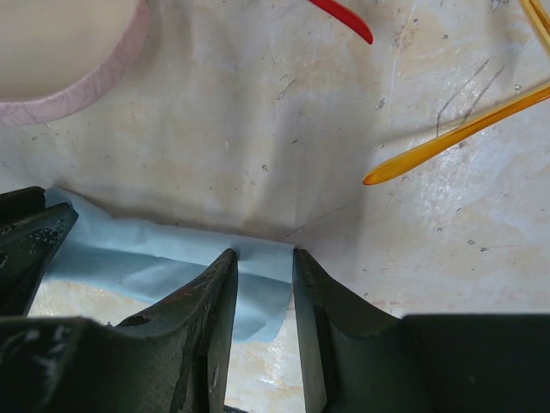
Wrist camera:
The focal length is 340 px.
the point at column 504, row 97 range from camera: 10.9 centimetres.
the point at column 22, row 211 depth from viewpoint: 15.8 centimetres.
distance camera to the point at column 347, row 21: 10.5 centimetres.
